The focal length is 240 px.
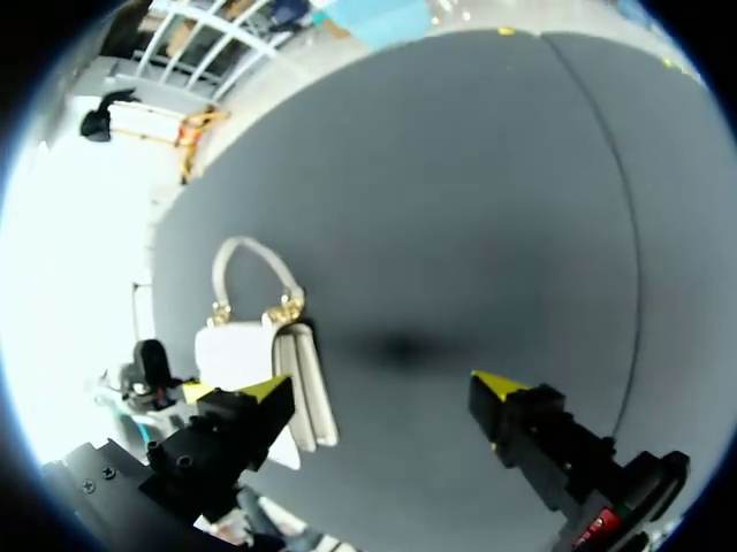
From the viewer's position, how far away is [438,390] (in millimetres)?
169

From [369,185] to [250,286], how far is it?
0.616 feet

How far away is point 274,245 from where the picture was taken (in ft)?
0.810

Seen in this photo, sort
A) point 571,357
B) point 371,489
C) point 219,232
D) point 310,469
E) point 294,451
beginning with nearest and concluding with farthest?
1. point 571,357
2. point 294,451
3. point 371,489
4. point 310,469
5. point 219,232

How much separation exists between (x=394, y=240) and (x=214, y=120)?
3208 millimetres

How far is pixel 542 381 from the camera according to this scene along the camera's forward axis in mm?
133

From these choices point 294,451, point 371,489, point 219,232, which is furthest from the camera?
point 219,232

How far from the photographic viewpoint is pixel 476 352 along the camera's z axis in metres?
0.157

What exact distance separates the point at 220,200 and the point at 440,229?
1.147 feet

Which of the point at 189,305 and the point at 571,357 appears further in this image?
the point at 189,305

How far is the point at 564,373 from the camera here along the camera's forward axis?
12.6 centimetres

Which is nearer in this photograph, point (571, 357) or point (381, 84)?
point (571, 357)

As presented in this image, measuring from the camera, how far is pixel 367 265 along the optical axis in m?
0.194

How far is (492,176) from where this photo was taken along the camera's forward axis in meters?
0.148

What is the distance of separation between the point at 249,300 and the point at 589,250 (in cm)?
33.9

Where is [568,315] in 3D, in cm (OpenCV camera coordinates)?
(12.5, 2.0, 12.7)

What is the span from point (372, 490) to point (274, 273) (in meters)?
0.263

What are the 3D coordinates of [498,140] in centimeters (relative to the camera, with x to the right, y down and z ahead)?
(8.8, -10.8, 14.3)

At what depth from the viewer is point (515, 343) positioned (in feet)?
0.473

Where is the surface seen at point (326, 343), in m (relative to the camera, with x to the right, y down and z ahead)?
(-0.048, 0.052, 0.215)

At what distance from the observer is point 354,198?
199 millimetres

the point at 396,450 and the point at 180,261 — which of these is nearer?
the point at 396,450

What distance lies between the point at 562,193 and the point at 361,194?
0.159 meters
